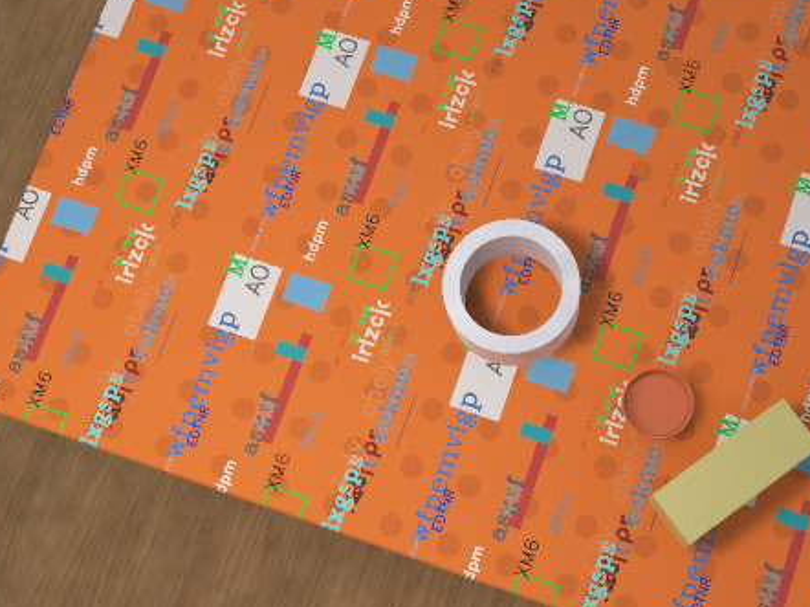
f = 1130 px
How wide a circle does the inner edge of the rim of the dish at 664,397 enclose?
About 5 centimeters
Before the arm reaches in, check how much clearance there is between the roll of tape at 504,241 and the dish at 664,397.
About 6 centimeters
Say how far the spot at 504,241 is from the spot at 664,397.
About 17 centimeters
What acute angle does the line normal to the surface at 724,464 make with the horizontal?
About 90 deg
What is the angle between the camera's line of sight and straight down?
About 16 deg
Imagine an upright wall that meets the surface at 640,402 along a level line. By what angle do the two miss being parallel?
About 90 deg
